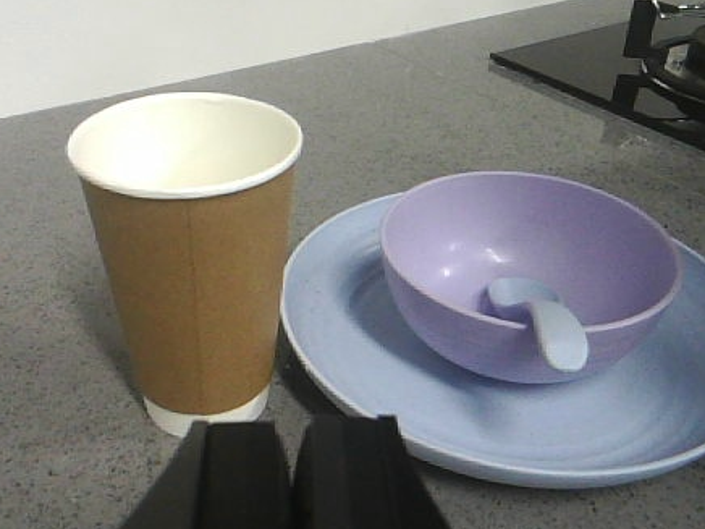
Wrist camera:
Input: Need depth of point (392, 282) from the camera.
Output: 36.7 cm
Input: Point (120, 398) to point (385, 50), how far?
Output: 52.0 cm
Input: What's the camera's distance to point (228, 151)?
Output: 34.2 cm
Input: Tell me the distance between point (193, 482) and point (578, 355).
Output: 24.8 cm
Input: the depth at point (193, 482)?
Output: 9.4 cm
Input: Looking at this photo, what's the depth of point (385, 50)?
Output: 79.0 cm
Input: Depth to point (269, 410), please.
Output: 36.4 cm
